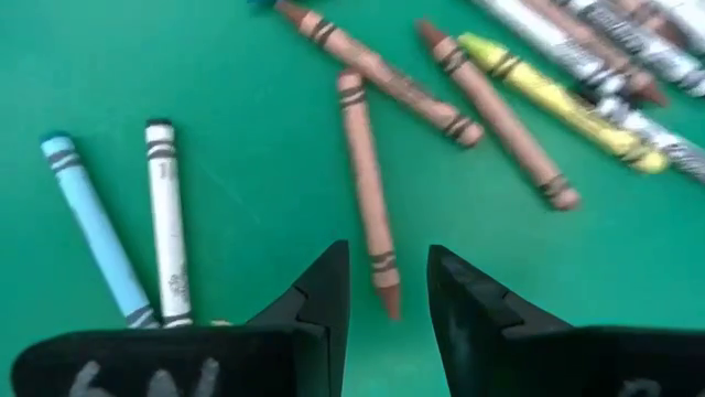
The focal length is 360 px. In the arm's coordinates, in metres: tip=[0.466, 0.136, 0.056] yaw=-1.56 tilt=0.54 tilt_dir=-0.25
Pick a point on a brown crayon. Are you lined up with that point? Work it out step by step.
Brown crayon: pixel (369, 188)
Where the gripper would land: (374, 260)
Gap right in the image ≈ -0.002 m
Gap up in the image ≈ 0.026 m
Image right, in the arm's axes = (cos(yaw), sin(yaw)) = (cos(-1.56), sin(-1.56)) = (0.011, -1.000)
Image up, in the arm's axes = (-sin(yaw), cos(yaw)) = (1.000, 0.011)
Move = gap right × image right + gap up × image up = -0.002 × (0.011, -1.000) + 0.026 × (1.000, 0.011) = (0.026, 0.002) m
Goal = tip + move = (0.466, 0.136) + (0.026, 0.002) = (0.492, 0.138) m
Distance to move = √(0.026² + 0.002²) = 0.026 m
Lined up (within 0.02 m)? 0.026 ≥ 0.02, so no
